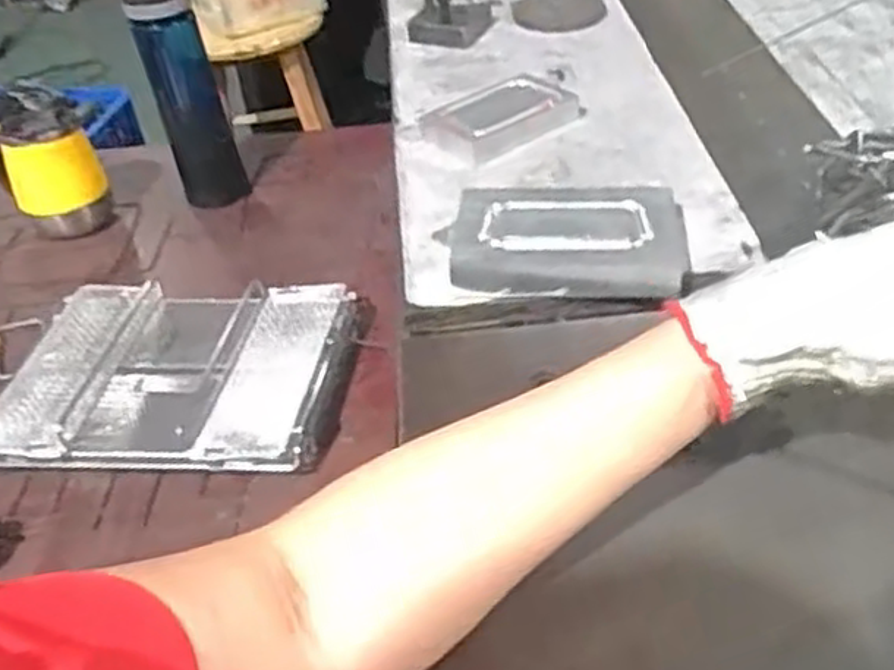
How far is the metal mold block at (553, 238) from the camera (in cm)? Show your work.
Edge pixels: (446, 244), (688, 244)
True size ≈ 15.5 cm
Size in pixels = 688 − 446 = 242 px
Focal length ≈ 930 px
Distance = focal length × true size ÷ size in pixels = 930 × 15.5 ÷ 242 = 59.6 cm
